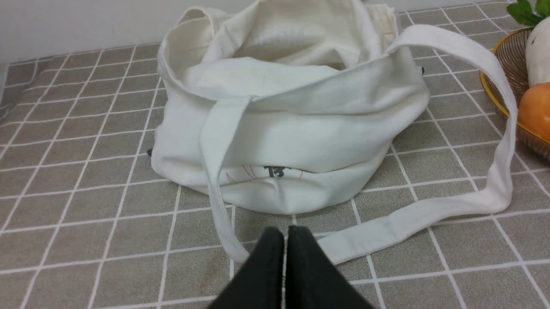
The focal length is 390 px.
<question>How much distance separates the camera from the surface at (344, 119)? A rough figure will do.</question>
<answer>Around 28 centimetres</answer>
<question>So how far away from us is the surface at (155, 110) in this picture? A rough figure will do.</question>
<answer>Around 45 centimetres</answer>
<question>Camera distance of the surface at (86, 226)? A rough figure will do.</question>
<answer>Around 33 centimetres</answer>
